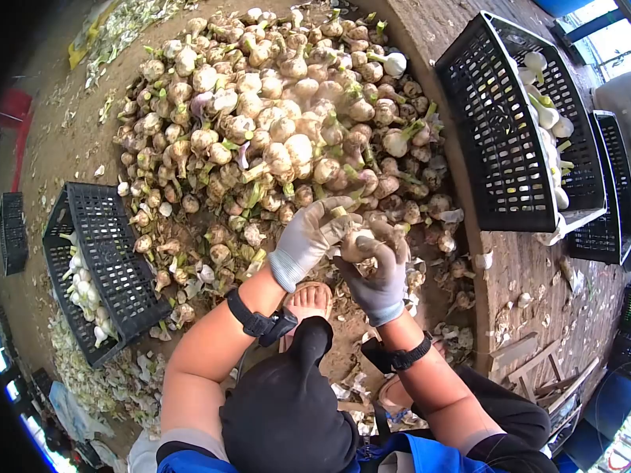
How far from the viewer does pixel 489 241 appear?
1.504 feet

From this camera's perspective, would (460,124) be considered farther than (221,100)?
Yes

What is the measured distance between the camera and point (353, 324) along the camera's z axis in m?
0.58

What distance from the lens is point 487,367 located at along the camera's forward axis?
478 millimetres

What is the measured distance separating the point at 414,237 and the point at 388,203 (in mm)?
124

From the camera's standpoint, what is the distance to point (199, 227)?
580mm

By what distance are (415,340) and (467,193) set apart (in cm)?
35.3

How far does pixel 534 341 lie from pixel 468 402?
0.46 m

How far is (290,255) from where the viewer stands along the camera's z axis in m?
0.30

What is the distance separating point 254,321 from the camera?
301mm

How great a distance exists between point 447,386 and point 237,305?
0.33 metres

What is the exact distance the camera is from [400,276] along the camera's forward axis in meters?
0.32

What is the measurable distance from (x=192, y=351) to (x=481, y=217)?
0.60 metres

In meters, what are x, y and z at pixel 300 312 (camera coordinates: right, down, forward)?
(-0.035, 0.171, 0.530)

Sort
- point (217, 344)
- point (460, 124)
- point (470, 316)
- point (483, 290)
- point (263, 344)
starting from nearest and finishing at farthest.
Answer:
point (217, 344) → point (263, 344) → point (460, 124) → point (483, 290) → point (470, 316)

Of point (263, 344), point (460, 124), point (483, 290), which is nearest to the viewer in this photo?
point (263, 344)

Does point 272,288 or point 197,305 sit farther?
point 197,305

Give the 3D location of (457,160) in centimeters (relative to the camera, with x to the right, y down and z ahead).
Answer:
(31.8, -17.6, 46.2)

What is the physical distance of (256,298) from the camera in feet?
1.00

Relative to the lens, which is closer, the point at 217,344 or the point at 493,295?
the point at 217,344

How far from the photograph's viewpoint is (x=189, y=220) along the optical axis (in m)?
0.57

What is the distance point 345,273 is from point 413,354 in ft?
0.54

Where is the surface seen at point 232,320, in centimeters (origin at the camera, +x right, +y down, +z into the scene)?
(-11.4, 11.2, 29.9)
